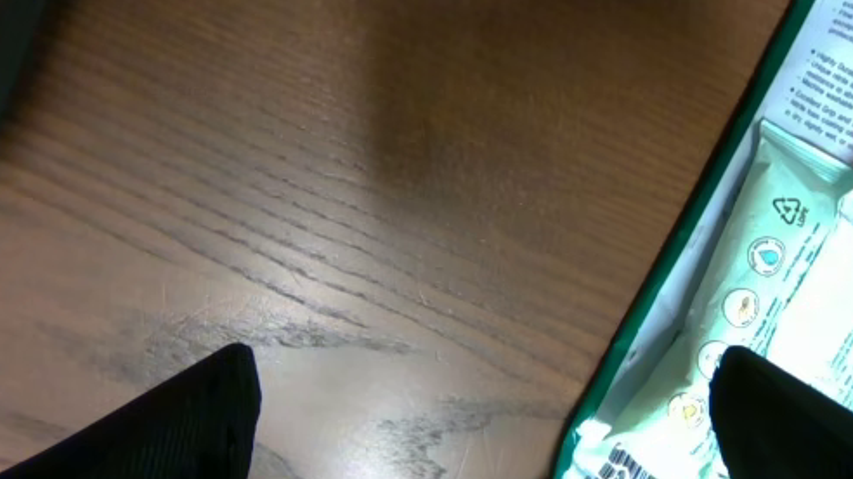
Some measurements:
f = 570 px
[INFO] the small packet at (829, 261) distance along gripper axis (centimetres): 8.5
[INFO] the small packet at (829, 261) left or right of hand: right
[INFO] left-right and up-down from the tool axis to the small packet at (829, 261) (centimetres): 11.7 to the right and 3.5 down
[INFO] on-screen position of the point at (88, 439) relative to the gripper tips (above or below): below
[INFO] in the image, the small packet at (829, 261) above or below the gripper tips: above
